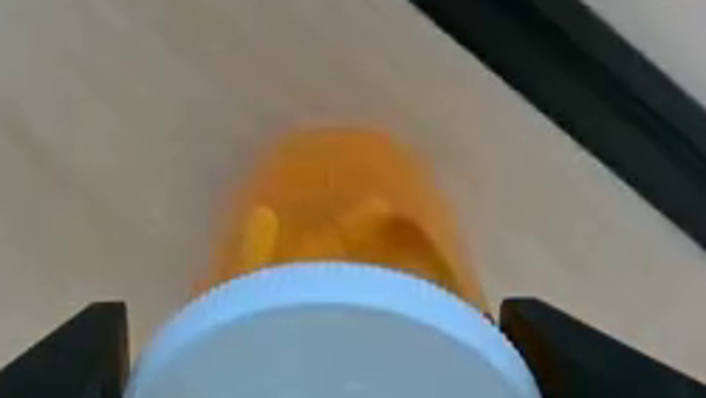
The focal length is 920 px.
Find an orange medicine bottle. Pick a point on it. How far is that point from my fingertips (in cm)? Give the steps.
Where the fingertips would meet: at (339, 351), depth ≈ 10.9 cm
Orange medicine bottle: at (337, 215), depth ≈ 14.8 cm
Ahead = object depth − fingertip depth = 14.8 − 10.9 = 3.9 cm
Right of the fingertips ≈ 0.3 cm
Down from the fingertips ≈ -1.5 cm
Distance = √(ahead² + right² + down²) = √(3.9² + 0.3² + (-1.5)²) = 4.2 cm
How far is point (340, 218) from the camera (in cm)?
14.8
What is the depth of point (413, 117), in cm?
15.4
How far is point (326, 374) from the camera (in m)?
0.085
